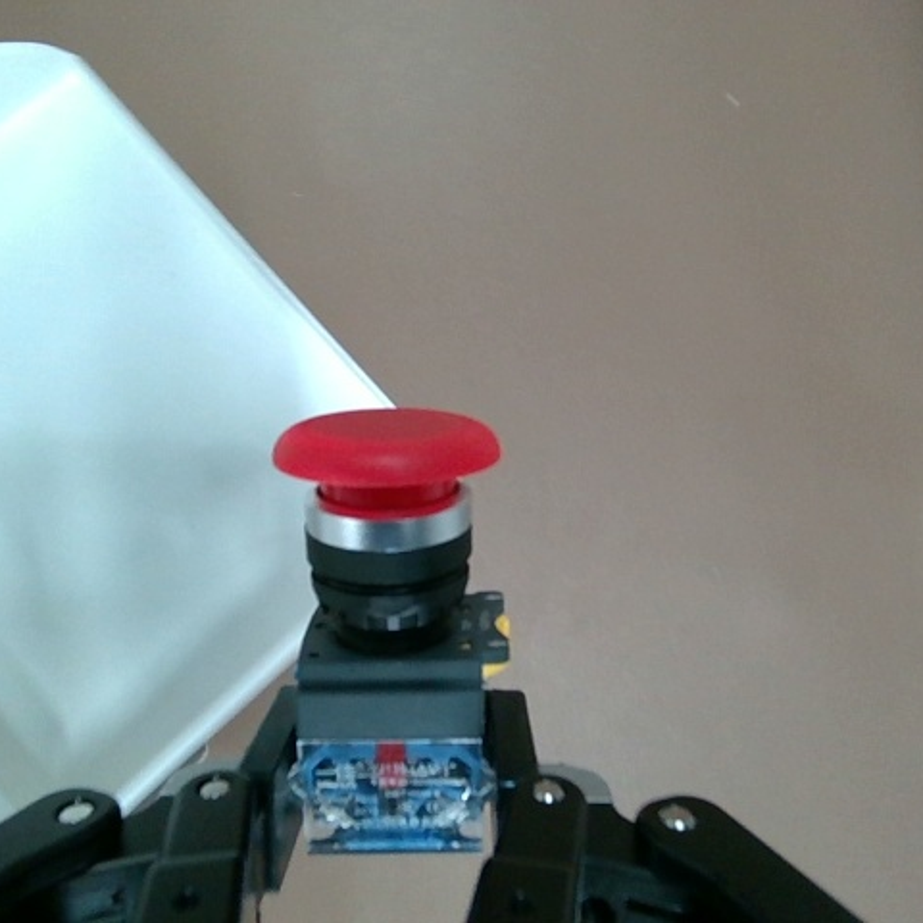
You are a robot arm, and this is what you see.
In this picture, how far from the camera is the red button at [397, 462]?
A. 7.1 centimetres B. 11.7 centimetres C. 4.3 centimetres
B. 11.7 centimetres
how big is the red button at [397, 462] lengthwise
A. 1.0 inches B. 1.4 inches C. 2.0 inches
B. 1.4 inches
